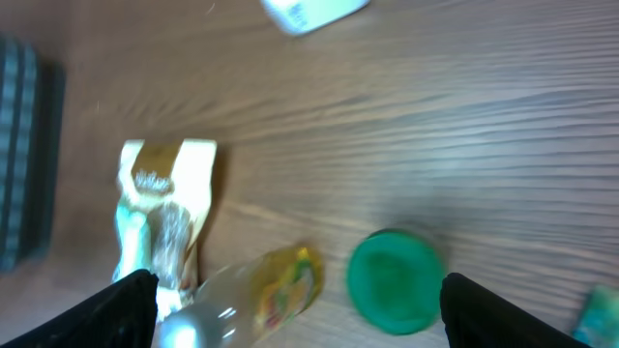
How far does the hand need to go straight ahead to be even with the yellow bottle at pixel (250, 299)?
0.08 m.
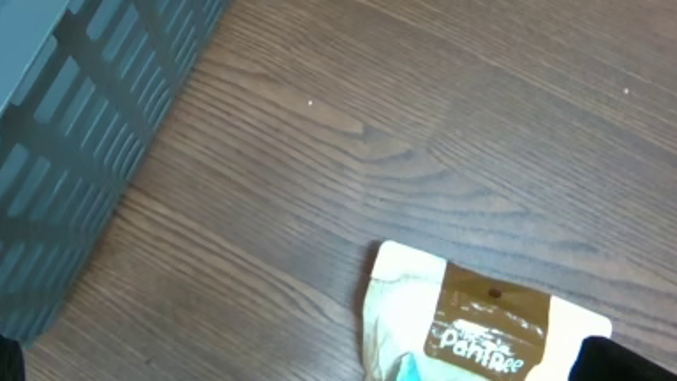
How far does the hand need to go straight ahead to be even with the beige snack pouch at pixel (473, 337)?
0.20 m.
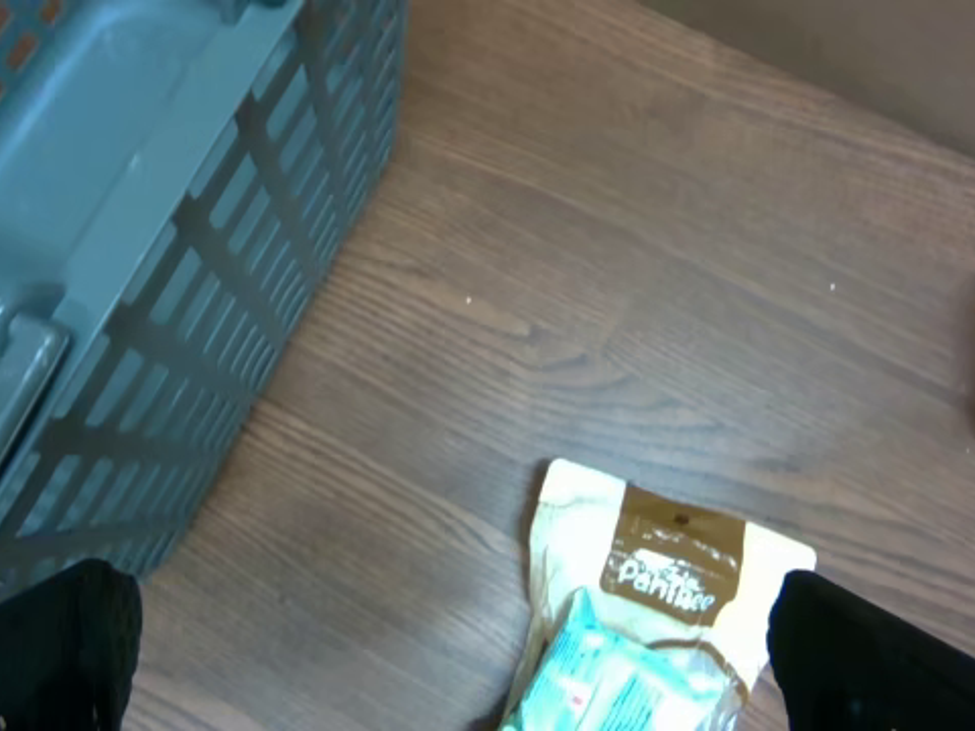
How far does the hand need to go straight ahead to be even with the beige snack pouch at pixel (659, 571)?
0.20 m.
